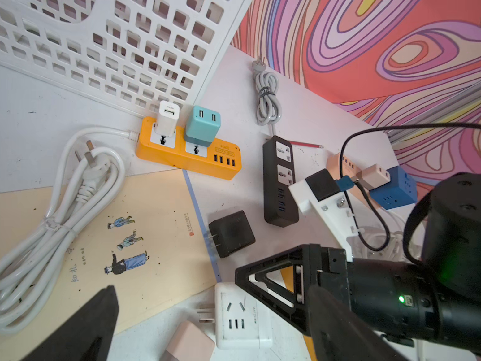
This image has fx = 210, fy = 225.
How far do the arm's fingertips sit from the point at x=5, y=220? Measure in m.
~0.234 m
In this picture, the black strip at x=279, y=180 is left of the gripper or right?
right
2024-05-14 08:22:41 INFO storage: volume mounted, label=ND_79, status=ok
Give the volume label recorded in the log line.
ND_79
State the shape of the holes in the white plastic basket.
The holes are roughly rectangular with rounded corners.
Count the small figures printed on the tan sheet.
Three
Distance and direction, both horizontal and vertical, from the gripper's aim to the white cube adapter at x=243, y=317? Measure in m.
right: 0.036 m, down: 0.134 m
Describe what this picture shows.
A black robotic gripper hovers over a light tabletop scattered with power strips, plug adapters and coiled cables, beside a white perforated basket and a colorful swirl-patterned surface.
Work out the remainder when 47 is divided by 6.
5
